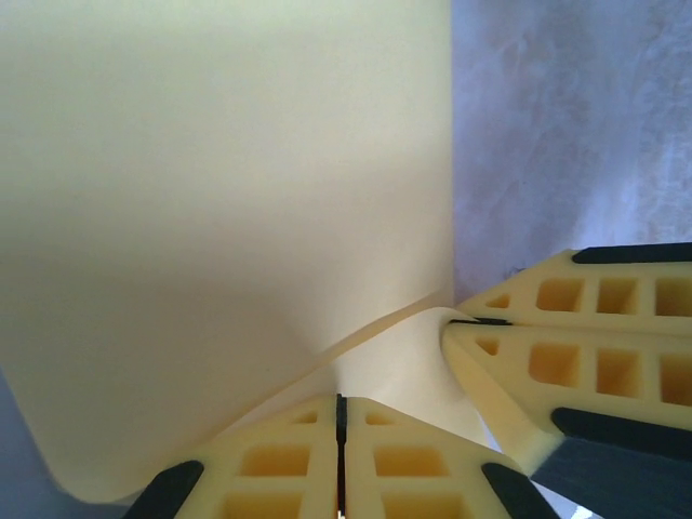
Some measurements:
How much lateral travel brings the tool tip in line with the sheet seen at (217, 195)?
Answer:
Laterally, the sheet seen at (217, 195) lies away from the gripper tips by 21 mm to the left.
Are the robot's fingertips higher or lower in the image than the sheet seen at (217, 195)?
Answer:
In the image, the robot's fingertips appear lower than the sheet seen at (217, 195).
